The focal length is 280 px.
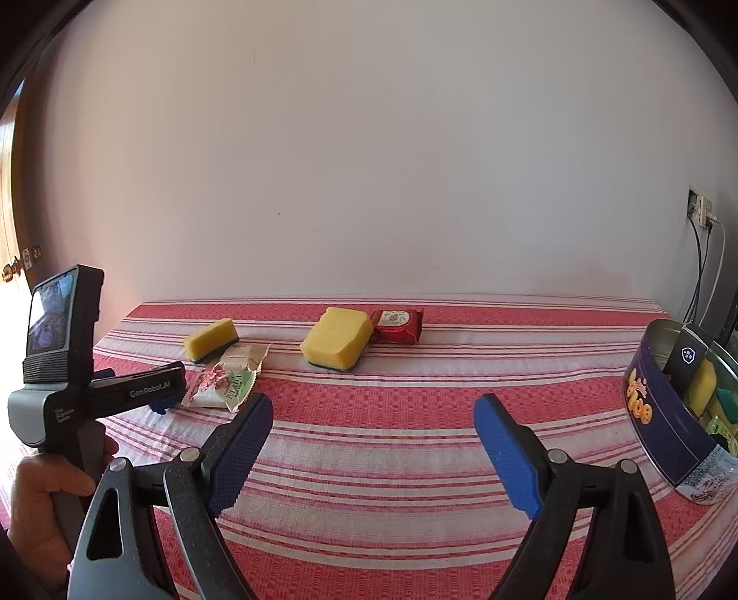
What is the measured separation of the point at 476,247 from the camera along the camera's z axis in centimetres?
41.4

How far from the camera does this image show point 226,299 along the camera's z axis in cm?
46.8

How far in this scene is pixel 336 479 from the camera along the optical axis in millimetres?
191

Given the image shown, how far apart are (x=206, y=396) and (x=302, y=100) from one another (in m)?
0.397

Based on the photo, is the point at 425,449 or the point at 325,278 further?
the point at 325,278

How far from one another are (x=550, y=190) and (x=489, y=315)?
0.233 meters

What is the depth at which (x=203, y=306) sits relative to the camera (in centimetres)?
44.9

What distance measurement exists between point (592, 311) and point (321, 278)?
1.573 feet

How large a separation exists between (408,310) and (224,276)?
32.8 cm

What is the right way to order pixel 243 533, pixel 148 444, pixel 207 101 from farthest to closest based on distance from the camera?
pixel 207 101
pixel 148 444
pixel 243 533

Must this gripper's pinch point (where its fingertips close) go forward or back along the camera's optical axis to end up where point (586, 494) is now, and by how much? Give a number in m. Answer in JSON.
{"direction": "back", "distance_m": 0.079}

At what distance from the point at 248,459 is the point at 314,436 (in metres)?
0.154

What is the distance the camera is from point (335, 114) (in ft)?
1.051

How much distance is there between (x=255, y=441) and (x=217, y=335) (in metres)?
0.253

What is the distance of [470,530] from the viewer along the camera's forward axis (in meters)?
0.146

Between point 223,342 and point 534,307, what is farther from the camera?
point 534,307

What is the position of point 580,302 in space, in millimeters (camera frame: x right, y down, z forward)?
(388, -28, 422)

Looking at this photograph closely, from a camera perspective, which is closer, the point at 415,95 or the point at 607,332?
the point at 415,95

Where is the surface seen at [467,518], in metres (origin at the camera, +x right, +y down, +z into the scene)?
(0.068, 0.141, 0.155)

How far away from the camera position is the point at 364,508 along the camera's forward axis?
16.9 centimetres

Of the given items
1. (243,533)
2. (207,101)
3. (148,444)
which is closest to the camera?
(243,533)

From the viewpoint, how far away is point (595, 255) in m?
0.401

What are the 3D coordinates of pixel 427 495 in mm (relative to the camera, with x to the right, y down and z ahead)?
(41, 130, 175)

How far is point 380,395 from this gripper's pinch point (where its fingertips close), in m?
0.145

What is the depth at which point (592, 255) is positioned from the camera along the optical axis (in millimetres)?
402

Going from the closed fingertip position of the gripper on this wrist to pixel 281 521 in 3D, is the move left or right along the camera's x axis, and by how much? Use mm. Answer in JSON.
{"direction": "left", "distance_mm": 65}

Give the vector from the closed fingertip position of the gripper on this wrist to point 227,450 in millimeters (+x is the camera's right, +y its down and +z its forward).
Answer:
(-45, 4, -58)
